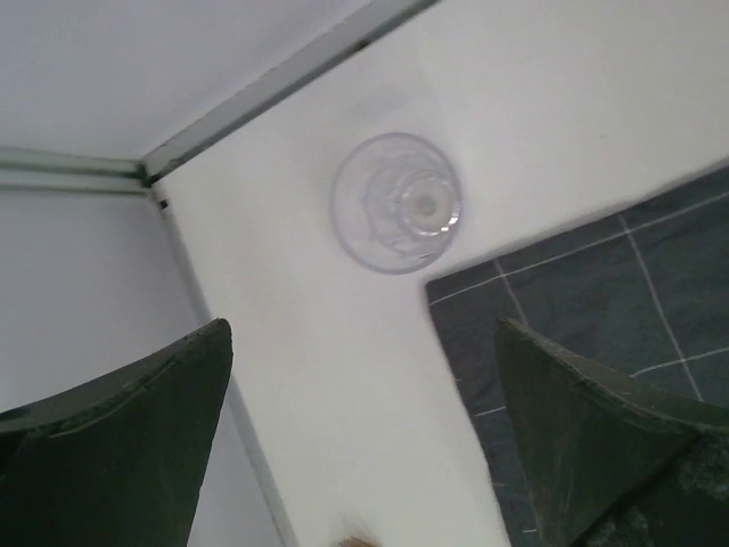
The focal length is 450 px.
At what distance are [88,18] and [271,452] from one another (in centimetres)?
38.3

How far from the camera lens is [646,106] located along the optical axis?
11.15 inches

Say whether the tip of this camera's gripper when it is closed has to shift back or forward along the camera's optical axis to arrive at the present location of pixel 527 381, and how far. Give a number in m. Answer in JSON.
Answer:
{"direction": "back", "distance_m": 0.031}

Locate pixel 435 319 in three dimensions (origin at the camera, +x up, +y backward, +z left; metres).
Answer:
(-0.036, -0.352, -0.054)

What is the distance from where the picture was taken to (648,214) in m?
0.29

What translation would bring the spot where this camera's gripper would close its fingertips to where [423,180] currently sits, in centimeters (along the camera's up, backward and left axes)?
(9.2, -19.7, -4.5)

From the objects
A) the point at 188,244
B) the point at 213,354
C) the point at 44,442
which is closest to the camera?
the point at 44,442

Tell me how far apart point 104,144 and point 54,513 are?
16.64 inches

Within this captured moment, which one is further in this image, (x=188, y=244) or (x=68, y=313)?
(x=188, y=244)

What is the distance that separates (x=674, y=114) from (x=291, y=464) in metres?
0.42

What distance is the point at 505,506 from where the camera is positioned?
0.35 meters

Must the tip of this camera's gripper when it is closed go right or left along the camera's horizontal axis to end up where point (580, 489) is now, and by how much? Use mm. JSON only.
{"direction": "right", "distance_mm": 46}

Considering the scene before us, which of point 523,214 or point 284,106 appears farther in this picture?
point 284,106

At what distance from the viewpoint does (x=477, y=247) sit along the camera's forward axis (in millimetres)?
337

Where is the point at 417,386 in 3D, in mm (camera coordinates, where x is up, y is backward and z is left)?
(-94, -370, -41)

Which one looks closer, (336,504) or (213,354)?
(213,354)

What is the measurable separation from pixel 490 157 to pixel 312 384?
0.822ft

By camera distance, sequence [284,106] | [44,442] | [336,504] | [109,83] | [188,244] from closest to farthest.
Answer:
[44,442]
[109,83]
[284,106]
[336,504]
[188,244]

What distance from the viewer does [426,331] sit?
1.184 feet

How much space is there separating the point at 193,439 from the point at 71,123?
0.35m

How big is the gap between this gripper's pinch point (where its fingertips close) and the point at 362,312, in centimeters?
23.3

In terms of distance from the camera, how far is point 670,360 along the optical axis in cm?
29.4

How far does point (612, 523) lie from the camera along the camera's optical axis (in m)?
0.08

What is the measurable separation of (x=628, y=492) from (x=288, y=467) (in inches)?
16.20

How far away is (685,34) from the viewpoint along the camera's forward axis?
0.889 ft

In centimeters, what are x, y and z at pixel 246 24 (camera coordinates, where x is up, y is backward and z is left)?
(18.1, -31.8, 8.8)

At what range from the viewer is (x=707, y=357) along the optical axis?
286 millimetres
